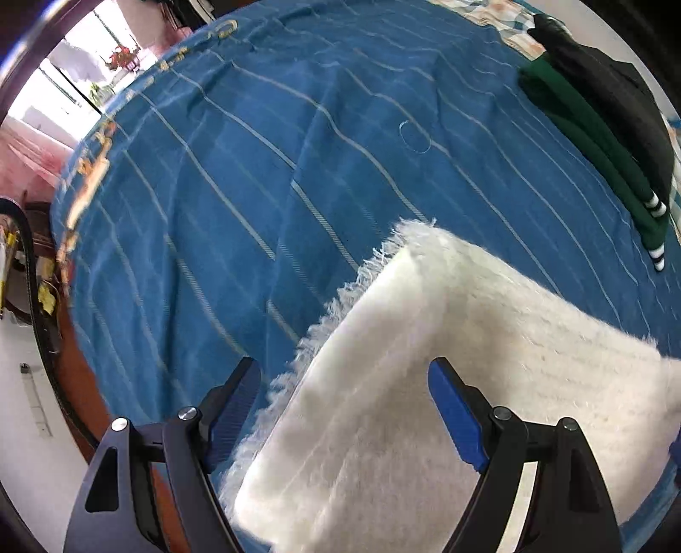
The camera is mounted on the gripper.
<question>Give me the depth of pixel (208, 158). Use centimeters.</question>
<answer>15.8</answer>
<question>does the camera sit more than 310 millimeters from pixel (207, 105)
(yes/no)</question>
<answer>No</answer>
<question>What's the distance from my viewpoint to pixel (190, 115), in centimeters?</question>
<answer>16.3</answer>
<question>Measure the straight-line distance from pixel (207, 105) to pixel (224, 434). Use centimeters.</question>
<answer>24.4</answer>
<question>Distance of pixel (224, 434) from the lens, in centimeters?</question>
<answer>6.9</answer>
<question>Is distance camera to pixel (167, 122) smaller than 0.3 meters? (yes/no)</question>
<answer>Yes</answer>
